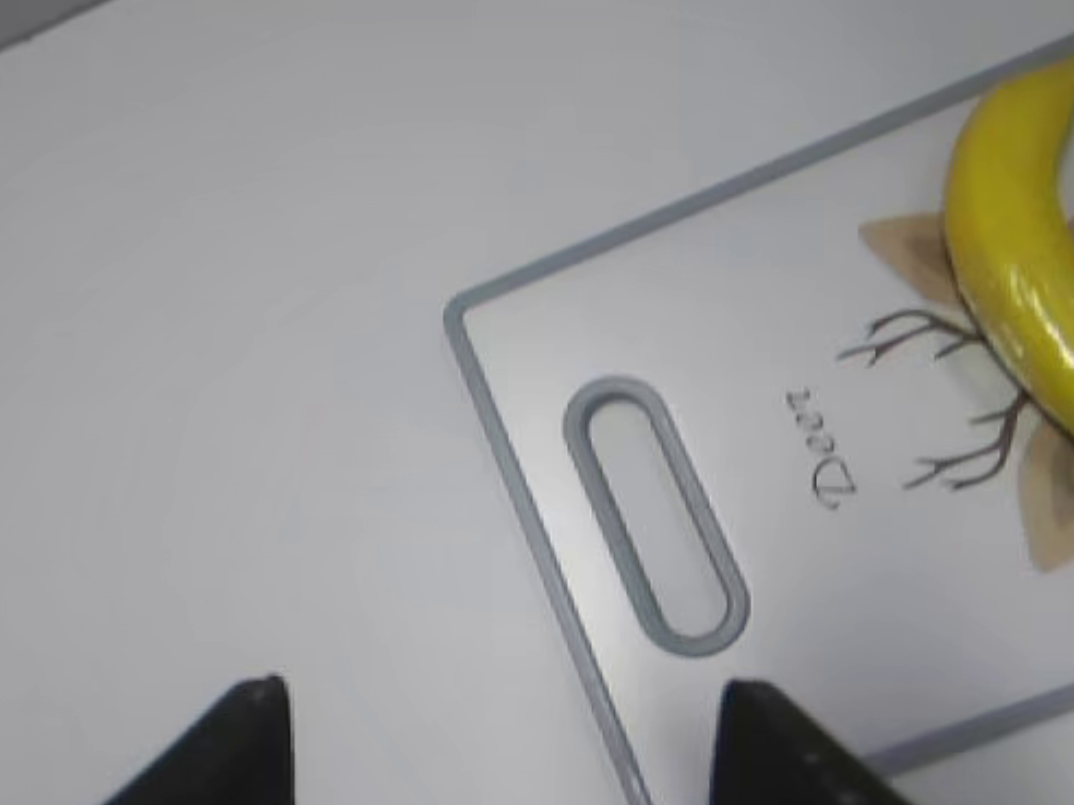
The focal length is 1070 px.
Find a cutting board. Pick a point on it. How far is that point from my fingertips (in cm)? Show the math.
Where the fingertips would meet: at (494, 754), depth ≈ 12.0 cm
Cutting board: at (776, 465), depth ≈ 39.3 cm
Forward = object depth - fingertip depth = 39.3 - 12.0 = 27.3 cm
Right of the fingertips ≈ 10.8 cm
Down from the fingertips ≈ -3.4 cm
Straight-line distance = √(forward² + right² + down²) = √(27.3² + 10.8² + (-3.4)²) = 29.6 cm
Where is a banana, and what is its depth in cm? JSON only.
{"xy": [1044, 310], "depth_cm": 35.5}
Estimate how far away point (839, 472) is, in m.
0.389
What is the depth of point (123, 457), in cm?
43.7
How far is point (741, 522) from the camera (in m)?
0.391
